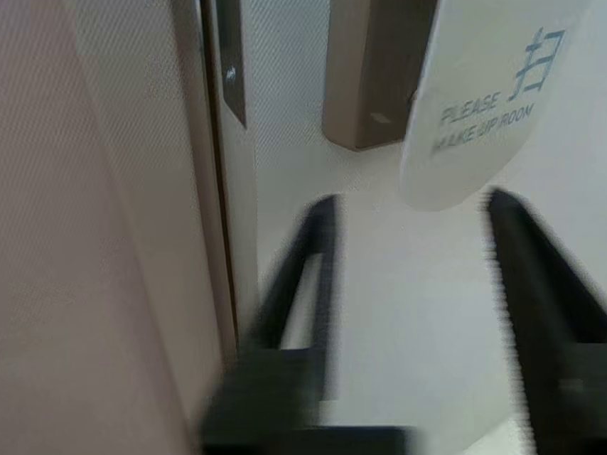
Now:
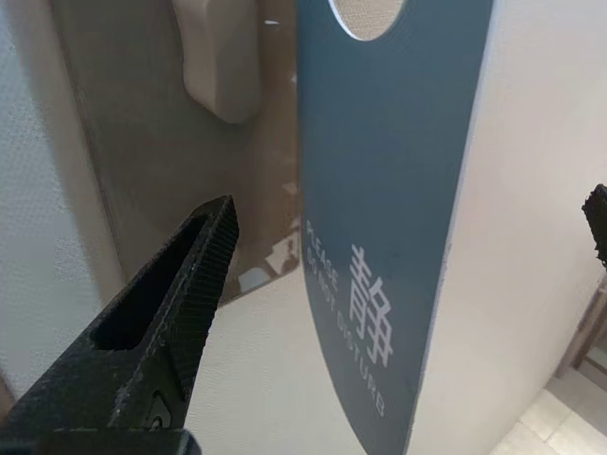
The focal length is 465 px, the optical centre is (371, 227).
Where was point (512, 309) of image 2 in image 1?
[594, 253]
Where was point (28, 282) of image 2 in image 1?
[264, 89]
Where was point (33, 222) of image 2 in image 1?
[281, 36]
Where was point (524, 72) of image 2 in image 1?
out of view
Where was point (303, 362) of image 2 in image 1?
[421, 235]
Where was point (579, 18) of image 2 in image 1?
out of view
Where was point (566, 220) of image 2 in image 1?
out of view
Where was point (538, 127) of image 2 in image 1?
out of view
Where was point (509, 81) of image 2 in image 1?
out of view
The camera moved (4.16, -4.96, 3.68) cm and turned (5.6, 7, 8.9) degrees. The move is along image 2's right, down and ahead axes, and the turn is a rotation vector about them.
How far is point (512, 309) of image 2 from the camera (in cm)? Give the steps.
In image 1: (594, 253)
Lens distortion: small
Without the rotation = (594, 253) rotated by (-5.6, -7, -8.9) degrees = (534, 267)
Parallax in y = 267 - 309 = -42 px
Pixels from centre = 267 - 227 = 40 px
Depth = (focal length × move down - pixels from centre × move ahead) / parallax = (465 × (-4.96) - 40 × 3.68) / (-42) = (-2306.4 - 147.2) / (-42) = -2453.6 / (-42) = 58.4 cm
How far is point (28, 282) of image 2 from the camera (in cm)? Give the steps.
In image 1: (264, 89)
Lens distortion: small
Without the rotation = (264, 89) rotated by (-5.6, -7, -8.9) degrees = (188, 156)
Parallax in x = 188 - 28 = 160 px
Pixels from centre = 188 - 371 = -183 px
Depth = (focal length × move right - pixels from centre × move ahead) / parallax = (465 × 4.16 - (-183) × 3.68) / 160 = (1934.4 - (-673.44)) / 160 = 2607.84 / 160 = 16.3 cm
